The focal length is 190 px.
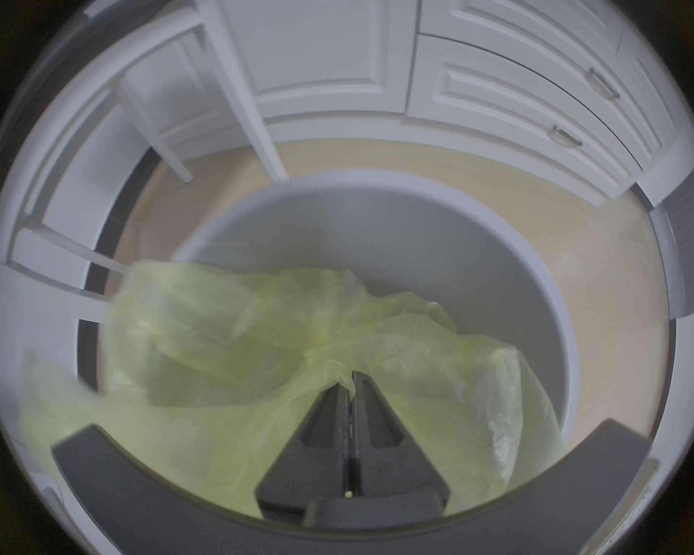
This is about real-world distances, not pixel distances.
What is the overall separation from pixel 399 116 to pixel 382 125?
4.7 centimetres

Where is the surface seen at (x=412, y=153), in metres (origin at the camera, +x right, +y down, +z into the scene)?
(0.159, -0.299, 0.389)

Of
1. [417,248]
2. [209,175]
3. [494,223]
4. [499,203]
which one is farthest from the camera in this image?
[209,175]

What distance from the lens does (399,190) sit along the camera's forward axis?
3.10 inches

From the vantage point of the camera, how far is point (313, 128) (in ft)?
1.290

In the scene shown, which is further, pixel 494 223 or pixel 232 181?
pixel 232 181

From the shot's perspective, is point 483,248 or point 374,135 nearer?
point 483,248

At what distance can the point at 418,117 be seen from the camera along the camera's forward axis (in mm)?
317

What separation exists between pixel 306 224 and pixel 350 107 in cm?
41.3

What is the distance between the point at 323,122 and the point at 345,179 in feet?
1.477

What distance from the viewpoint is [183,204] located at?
1.388 ft

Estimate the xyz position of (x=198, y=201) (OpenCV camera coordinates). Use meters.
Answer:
(-0.414, -0.211, 0.415)

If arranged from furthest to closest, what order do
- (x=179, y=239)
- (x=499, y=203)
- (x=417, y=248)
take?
(x=179, y=239) > (x=499, y=203) > (x=417, y=248)

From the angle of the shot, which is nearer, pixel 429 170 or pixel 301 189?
pixel 301 189

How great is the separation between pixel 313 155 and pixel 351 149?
0.312 ft

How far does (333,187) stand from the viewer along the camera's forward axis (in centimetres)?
8.1

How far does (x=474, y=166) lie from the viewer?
368 mm

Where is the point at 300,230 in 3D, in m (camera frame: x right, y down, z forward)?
(-0.025, -0.026, 0.099)

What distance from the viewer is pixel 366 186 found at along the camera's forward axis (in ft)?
0.263

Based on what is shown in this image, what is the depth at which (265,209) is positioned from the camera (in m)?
0.082

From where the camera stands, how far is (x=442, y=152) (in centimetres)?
38.5

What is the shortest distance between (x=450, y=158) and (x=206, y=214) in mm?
630

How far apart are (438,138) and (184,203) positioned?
716 mm
